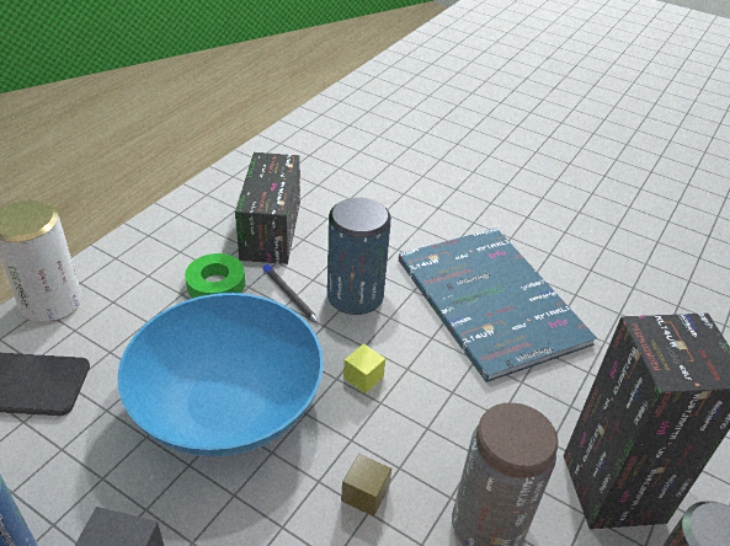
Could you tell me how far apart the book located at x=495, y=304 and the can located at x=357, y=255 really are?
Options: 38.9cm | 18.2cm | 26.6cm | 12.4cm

18.2cm

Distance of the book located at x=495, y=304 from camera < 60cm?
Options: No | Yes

No

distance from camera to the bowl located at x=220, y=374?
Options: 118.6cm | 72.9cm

72.9cm

